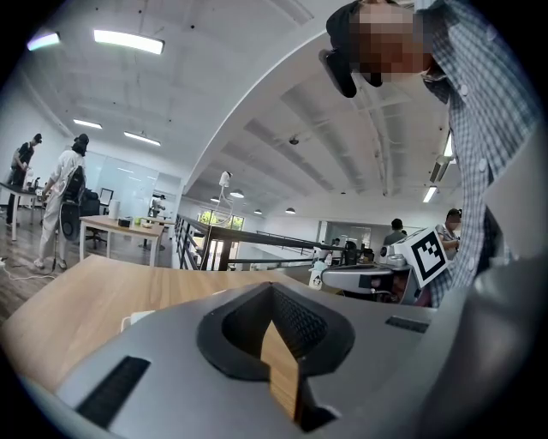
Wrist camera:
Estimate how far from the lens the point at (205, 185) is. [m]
6.10
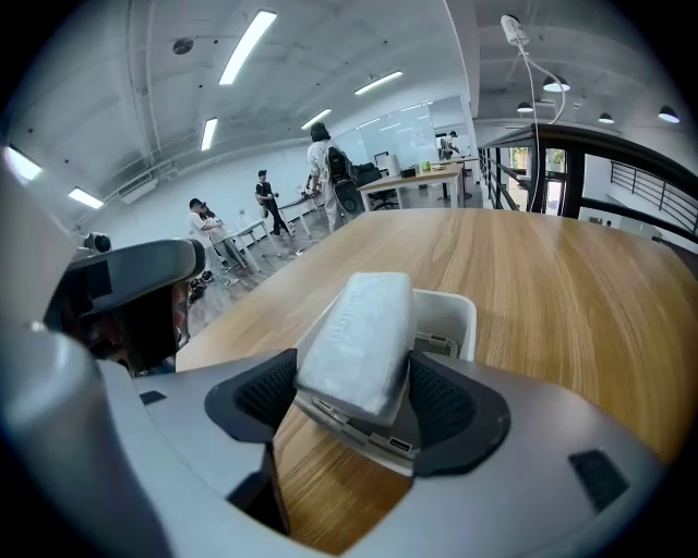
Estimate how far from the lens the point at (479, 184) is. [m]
3.23
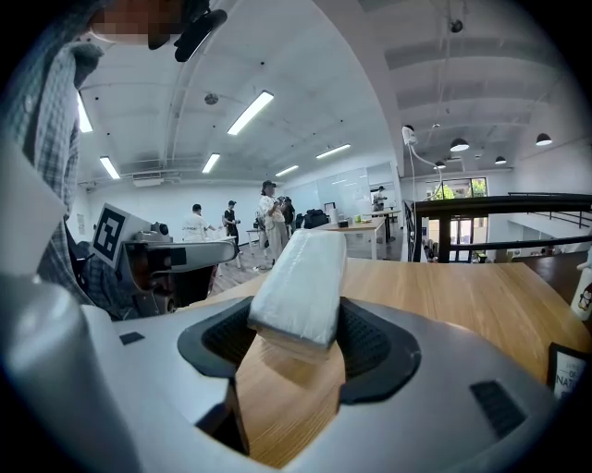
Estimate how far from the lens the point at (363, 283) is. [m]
0.47
